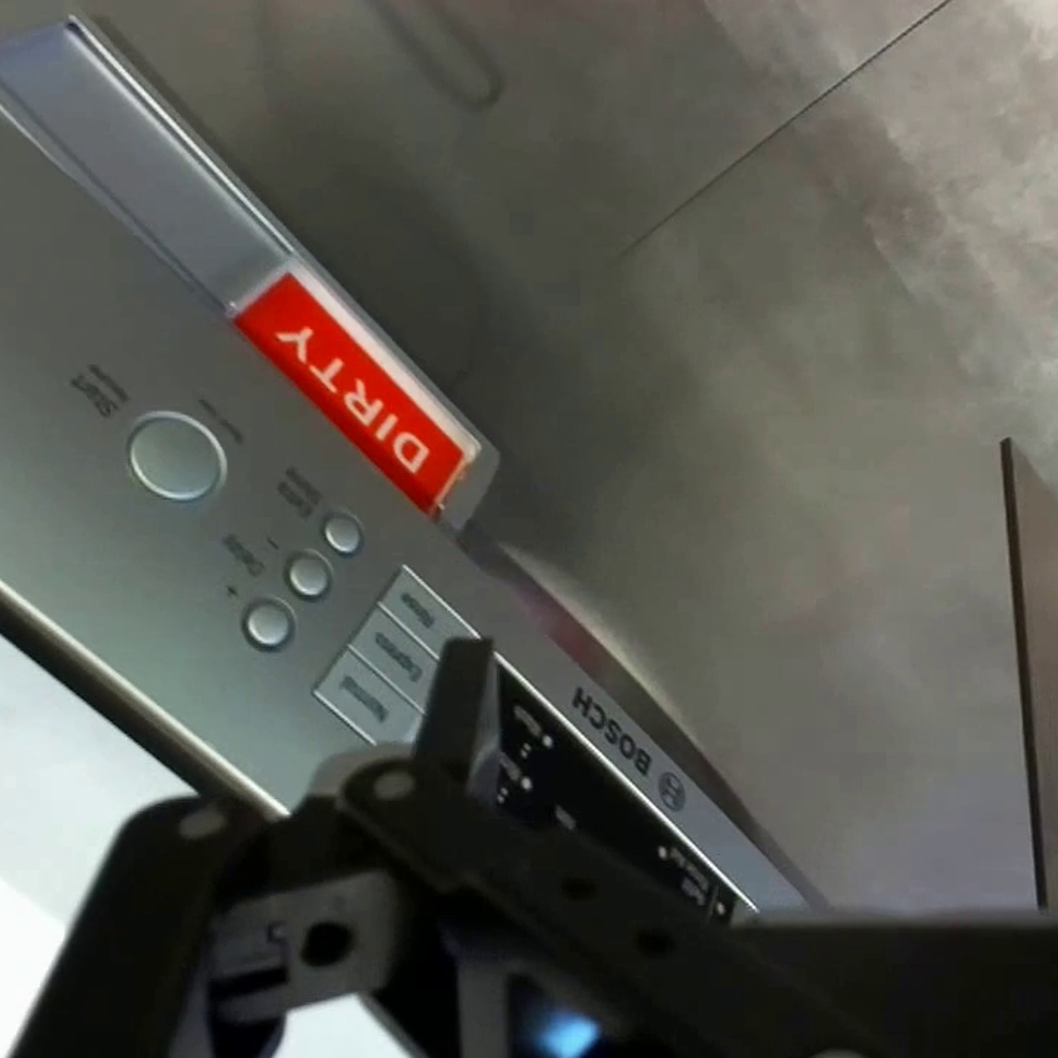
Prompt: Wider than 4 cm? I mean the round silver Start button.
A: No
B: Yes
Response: A

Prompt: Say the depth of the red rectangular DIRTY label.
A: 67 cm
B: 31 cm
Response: B

